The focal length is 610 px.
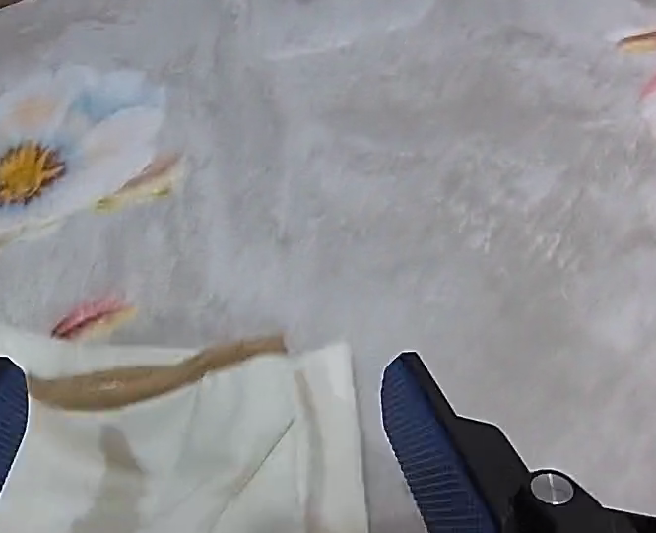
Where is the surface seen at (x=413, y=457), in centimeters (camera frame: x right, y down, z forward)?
(1.6, 3.5, 10.8)

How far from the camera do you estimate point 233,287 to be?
0.836 ft

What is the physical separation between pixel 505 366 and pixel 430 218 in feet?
0.256

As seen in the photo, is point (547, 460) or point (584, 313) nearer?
point (547, 460)

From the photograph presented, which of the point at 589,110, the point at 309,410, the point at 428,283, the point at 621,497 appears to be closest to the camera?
the point at 621,497

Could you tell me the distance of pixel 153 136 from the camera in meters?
0.335

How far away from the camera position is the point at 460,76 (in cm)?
31.3

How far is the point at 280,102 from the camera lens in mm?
322

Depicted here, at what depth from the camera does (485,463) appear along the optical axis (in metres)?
0.089

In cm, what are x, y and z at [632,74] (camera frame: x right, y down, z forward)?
(16.9, -9.6, 28.9)

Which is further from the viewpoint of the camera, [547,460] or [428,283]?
[428,283]

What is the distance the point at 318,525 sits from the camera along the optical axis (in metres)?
0.169

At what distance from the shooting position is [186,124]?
0.333 m

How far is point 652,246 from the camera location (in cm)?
21.9

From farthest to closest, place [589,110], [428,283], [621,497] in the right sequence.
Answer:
[589,110]
[428,283]
[621,497]

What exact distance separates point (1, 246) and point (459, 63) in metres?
0.277

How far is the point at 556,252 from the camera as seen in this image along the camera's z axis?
0.229m

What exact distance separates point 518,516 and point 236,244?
0.208m

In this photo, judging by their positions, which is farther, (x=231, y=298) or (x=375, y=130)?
(x=375, y=130)

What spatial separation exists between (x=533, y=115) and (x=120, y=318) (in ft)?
0.711

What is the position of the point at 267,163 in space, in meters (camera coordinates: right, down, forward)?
(-0.029, -0.051, 0.297)

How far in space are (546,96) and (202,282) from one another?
194 mm
